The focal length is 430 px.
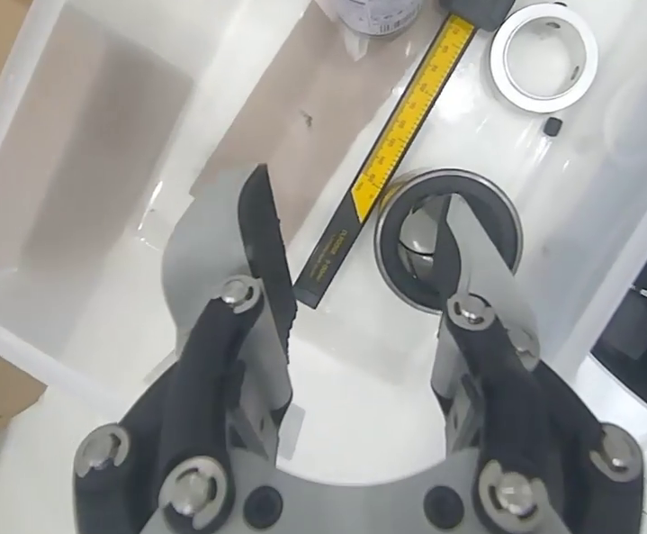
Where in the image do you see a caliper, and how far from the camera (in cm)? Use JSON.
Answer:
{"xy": [416, 86], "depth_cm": 19.3}

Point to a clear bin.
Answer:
(82, 86)

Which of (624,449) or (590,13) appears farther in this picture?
(590,13)

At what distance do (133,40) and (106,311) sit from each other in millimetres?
153

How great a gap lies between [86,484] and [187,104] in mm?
190

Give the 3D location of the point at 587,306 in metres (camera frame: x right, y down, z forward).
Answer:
(0.078, 0.012, 0.125)

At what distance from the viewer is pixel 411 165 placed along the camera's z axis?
0.21m

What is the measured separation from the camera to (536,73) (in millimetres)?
187

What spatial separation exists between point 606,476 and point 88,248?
0.22 meters

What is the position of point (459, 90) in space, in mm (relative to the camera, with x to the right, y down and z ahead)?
(66, -85, 197)

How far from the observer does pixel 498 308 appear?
99 mm

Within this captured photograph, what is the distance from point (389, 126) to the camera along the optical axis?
20.0 cm

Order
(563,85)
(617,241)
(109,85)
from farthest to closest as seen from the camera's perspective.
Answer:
(563,85)
(109,85)
(617,241)

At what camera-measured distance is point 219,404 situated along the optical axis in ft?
0.26

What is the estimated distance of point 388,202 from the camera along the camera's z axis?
0.615ft

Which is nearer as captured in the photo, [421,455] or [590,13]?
[590,13]

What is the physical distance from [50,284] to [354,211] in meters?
0.13

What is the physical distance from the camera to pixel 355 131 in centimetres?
20.9

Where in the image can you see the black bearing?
(503, 217)

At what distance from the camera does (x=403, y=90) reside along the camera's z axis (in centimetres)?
19.7
